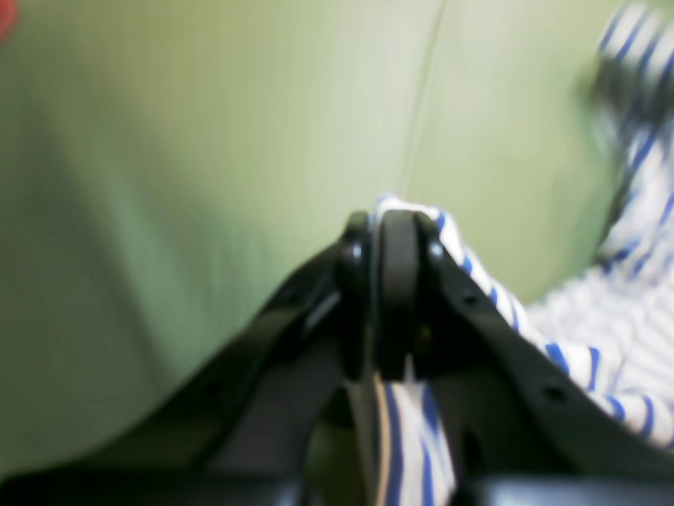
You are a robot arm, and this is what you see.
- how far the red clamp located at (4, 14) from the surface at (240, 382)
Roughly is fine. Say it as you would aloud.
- thirty-four centimetres
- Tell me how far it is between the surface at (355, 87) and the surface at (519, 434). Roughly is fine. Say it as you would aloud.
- twenty-nine centimetres
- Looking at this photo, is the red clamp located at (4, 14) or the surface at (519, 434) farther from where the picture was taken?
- the red clamp located at (4, 14)
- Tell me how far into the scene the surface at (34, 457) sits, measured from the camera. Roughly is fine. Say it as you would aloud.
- twenty-one centimetres
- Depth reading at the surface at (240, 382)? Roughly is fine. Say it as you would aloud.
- six centimetres
